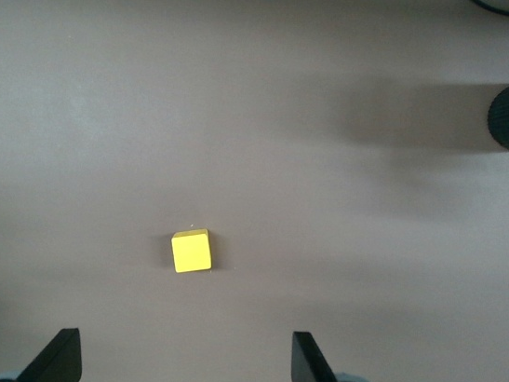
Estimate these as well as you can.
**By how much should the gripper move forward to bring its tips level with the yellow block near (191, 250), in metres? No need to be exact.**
0.33

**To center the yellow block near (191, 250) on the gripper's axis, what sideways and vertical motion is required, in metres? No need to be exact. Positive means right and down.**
(-0.02, 0.04)

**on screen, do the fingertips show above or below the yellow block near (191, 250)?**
below

